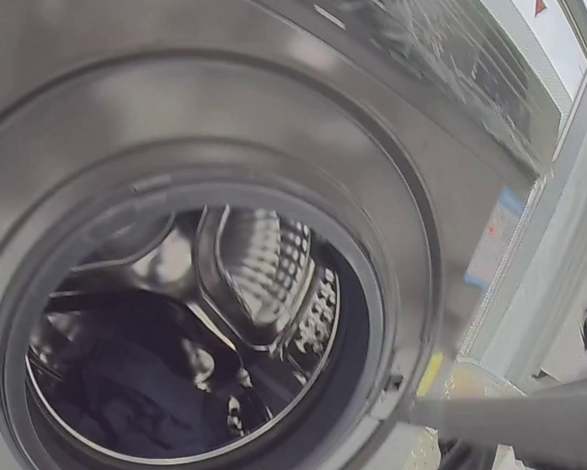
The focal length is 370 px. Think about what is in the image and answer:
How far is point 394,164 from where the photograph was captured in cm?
28.4

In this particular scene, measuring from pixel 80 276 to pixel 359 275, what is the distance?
0.380m

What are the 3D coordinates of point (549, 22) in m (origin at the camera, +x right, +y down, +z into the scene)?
(1.101, -1.082, 1.377)

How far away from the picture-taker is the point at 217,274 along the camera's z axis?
55.4 cm

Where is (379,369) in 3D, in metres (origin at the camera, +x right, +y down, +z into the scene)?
(0.084, 0.136, 0.350)

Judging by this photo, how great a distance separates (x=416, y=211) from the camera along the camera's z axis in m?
0.307

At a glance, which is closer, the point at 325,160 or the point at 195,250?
the point at 325,160

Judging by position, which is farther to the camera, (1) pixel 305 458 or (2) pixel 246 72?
(1) pixel 305 458

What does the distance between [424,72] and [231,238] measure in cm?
37.4

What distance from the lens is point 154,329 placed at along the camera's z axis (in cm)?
53.3

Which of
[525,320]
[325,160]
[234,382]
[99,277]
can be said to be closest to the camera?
[325,160]

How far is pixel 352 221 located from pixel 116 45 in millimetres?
192

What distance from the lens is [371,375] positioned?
0.342 m

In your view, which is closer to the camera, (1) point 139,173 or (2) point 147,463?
(1) point 139,173

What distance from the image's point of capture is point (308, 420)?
38.1 cm

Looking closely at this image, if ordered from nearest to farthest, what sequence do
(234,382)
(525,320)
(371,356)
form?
(371,356), (234,382), (525,320)

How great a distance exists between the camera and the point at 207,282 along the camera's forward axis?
0.549 metres

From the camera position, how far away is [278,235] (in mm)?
596

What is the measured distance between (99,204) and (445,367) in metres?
0.385

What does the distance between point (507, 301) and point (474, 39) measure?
1.775 meters

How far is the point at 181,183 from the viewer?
221 millimetres

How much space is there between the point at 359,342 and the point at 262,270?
0.947 feet

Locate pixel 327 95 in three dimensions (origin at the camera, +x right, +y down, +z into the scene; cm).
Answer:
(1.9, -9.3, 24.5)
